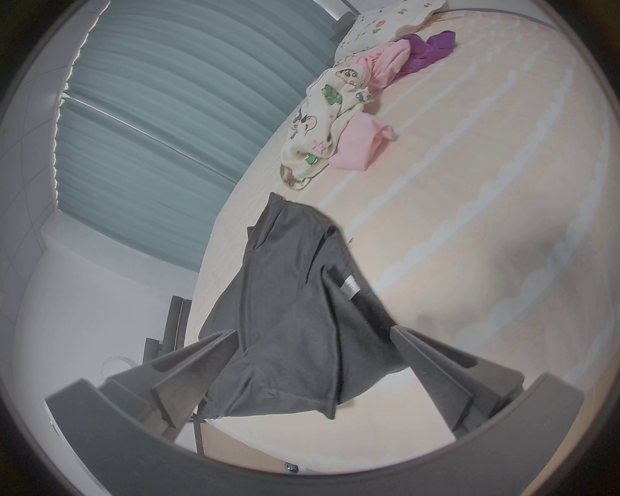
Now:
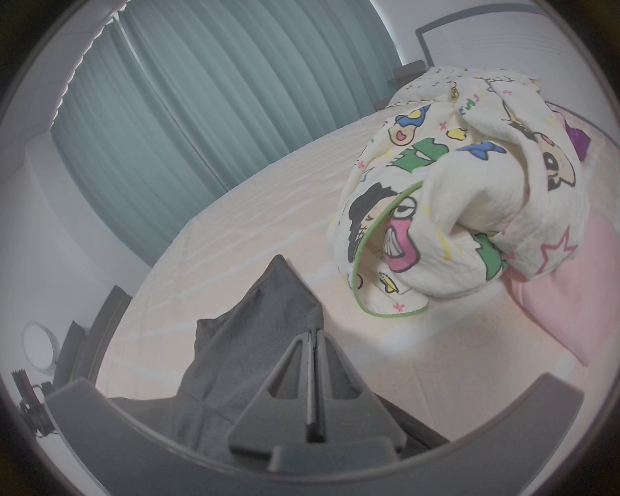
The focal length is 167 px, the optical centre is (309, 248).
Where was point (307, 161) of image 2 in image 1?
[282, 141]
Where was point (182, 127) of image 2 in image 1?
[179, 149]
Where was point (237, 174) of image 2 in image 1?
[240, 167]
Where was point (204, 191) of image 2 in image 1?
[219, 191]
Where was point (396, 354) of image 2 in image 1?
[302, 197]
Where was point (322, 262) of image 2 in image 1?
[287, 186]
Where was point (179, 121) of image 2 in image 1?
[175, 147]
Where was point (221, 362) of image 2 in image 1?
[259, 232]
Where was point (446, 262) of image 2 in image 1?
[295, 165]
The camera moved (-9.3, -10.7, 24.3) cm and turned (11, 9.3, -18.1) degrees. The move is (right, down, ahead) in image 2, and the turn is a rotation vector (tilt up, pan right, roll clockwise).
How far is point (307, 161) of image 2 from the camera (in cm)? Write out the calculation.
Same point in image 1: (282, 141)
Lens distortion: too large to triangulate
Depth ≈ 49.2 cm
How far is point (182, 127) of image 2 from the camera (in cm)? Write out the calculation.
Same point in image 1: (179, 149)
Lens distortion: too large to triangulate
Depth ≈ 90.4 cm
